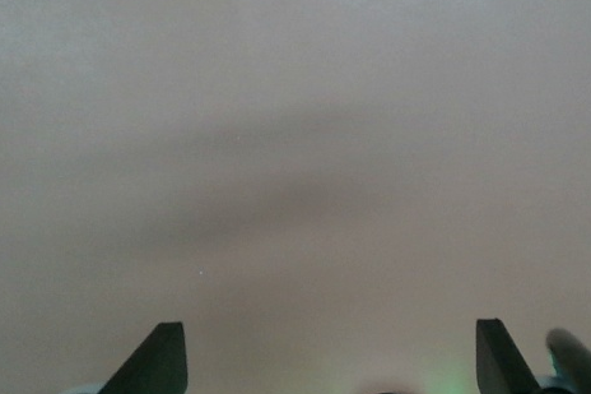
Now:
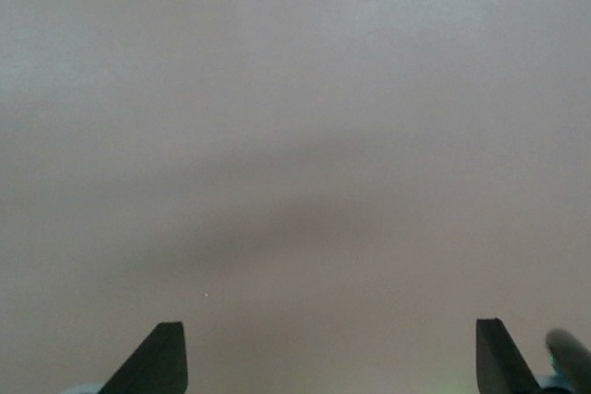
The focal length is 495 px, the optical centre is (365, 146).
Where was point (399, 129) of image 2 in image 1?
[401, 103]
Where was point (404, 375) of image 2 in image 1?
[403, 353]
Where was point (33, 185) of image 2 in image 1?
[19, 160]
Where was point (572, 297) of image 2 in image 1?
[576, 277]
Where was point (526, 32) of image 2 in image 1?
[537, 1]
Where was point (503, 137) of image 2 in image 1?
[510, 112]
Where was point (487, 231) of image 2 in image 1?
[490, 209]
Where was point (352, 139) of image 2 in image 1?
[351, 113]
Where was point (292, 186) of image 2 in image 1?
[289, 162]
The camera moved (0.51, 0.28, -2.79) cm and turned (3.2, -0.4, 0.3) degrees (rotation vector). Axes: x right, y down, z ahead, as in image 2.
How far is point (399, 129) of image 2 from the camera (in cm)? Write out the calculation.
In image 1: (401, 103)
Lens distortion: small
With the camera's turn undone = (401, 103) rotated by (-3.2, 0.4, -0.3) degrees = (404, 131)
Parallax in x = 404 - 399 = 5 px, too small to triangulate
Depth by eye ~ 66.0 cm
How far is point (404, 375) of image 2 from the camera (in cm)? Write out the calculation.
In image 1: (403, 353)
Lens distortion: small
With the camera's turn undone = (403, 353) rotated by (-3.2, 0.4, -0.3) degrees = (409, 386)
Parallax in y = 386 - 375 = 11 px
Pixels from centre = 386 - 146 = 240 px
Depth = (focal length * move down - pixels from centre * move ahead) / parallax = (495 * 0.28 - 240 * (-2.79)) / 11 = (138.6 - (-669.6)) / 11 = 808.2 / 11 = 73.5 cm
